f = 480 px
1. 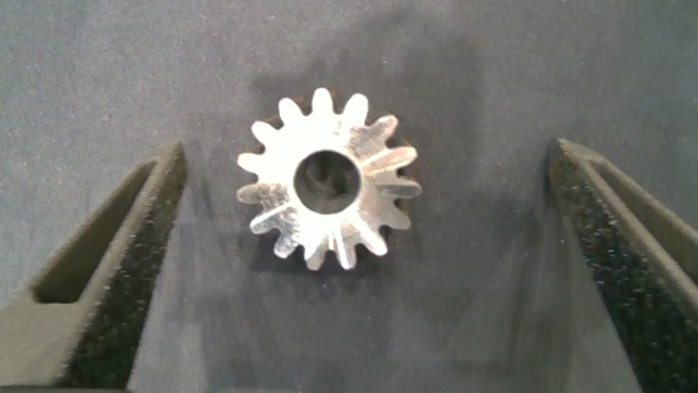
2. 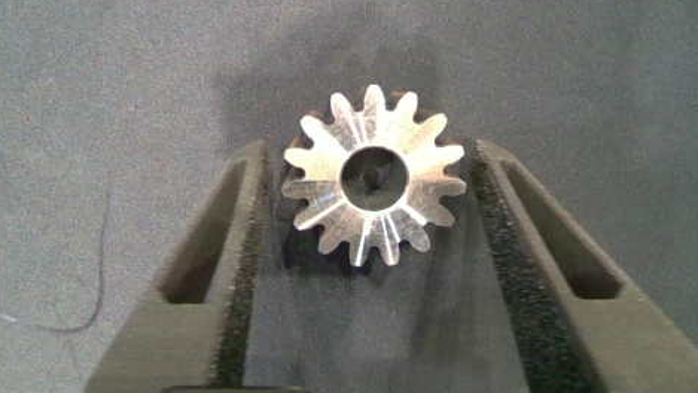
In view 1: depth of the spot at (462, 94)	13.0 centimetres.
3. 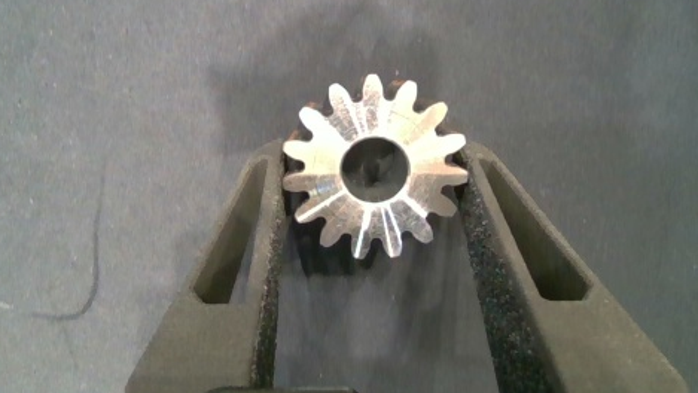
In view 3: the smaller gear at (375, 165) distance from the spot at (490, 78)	4.1 centimetres.
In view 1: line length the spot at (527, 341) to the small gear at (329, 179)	7.8 centimetres.
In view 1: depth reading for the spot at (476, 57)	12.7 centimetres.
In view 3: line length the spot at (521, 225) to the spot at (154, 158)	9.6 centimetres.
